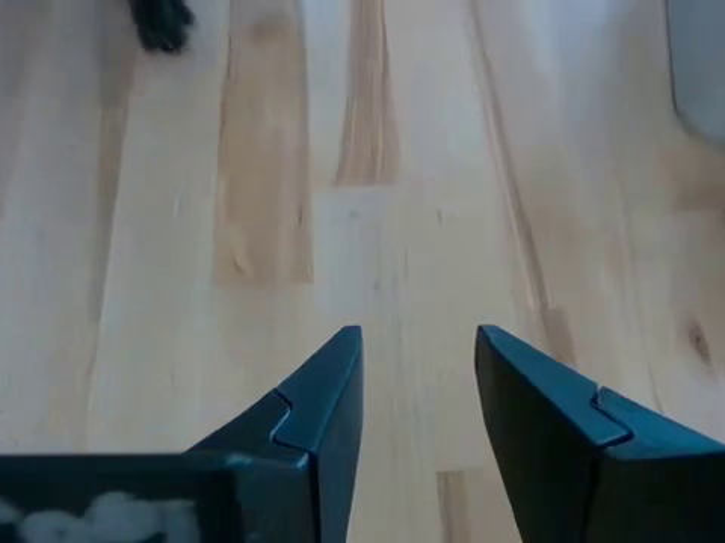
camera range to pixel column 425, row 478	18.7 centimetres
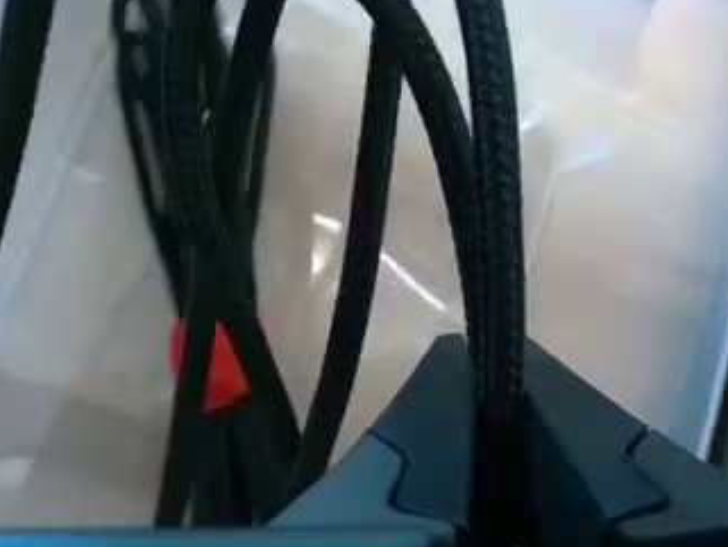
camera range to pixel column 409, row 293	19.3 centimetres
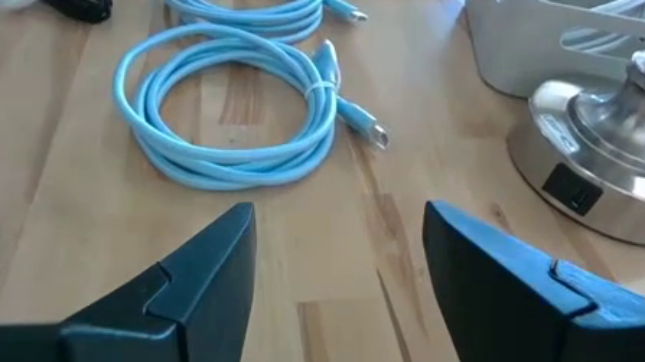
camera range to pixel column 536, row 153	29.9 centimetres
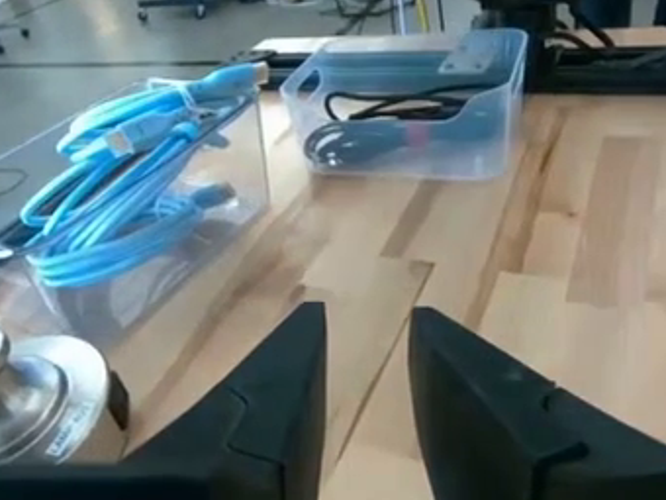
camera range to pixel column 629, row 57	63.4 centimetres
